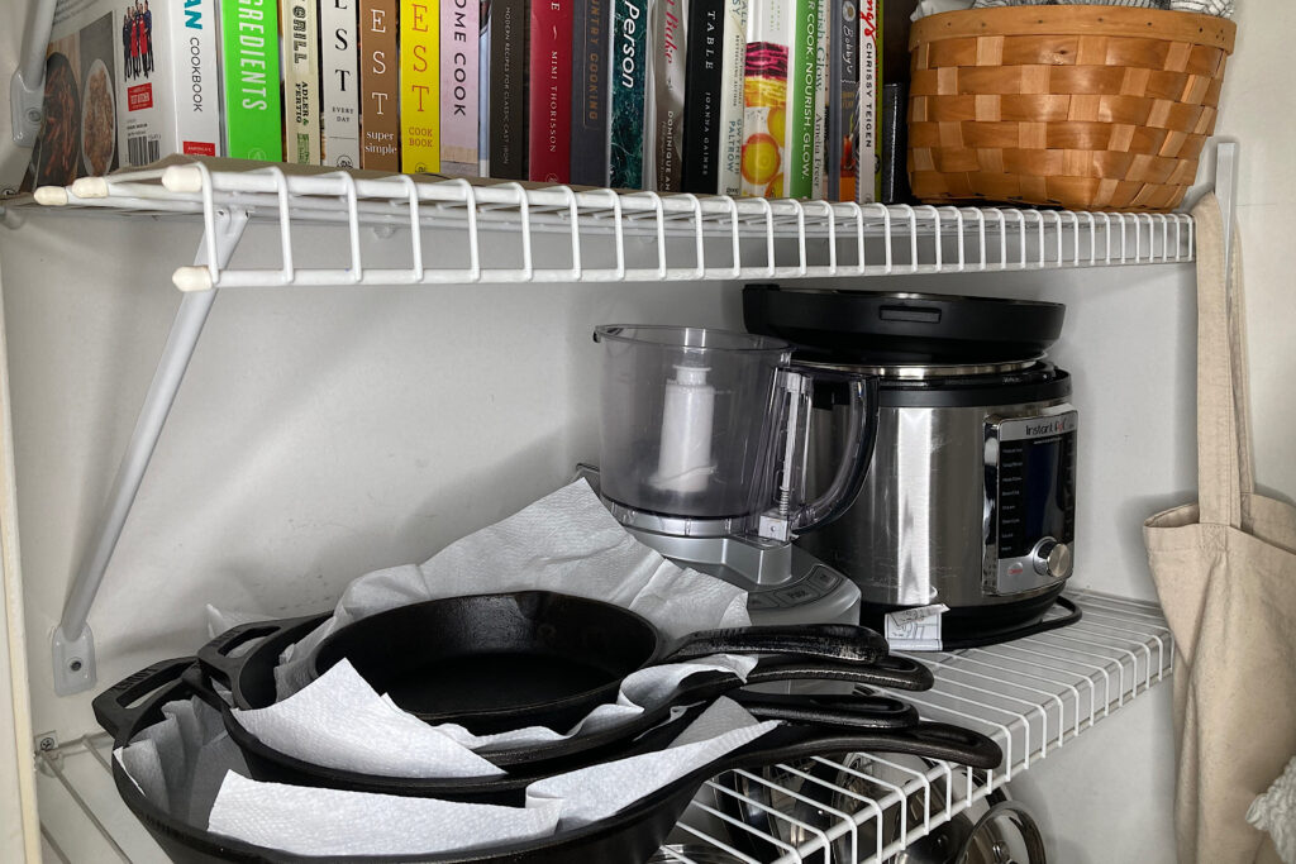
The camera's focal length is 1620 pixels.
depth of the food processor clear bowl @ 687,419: 133 cm
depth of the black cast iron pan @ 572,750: 99 cm
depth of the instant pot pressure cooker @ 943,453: 140 cm
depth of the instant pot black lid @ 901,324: 138 cm
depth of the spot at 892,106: 152 cm
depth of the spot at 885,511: 142 cm
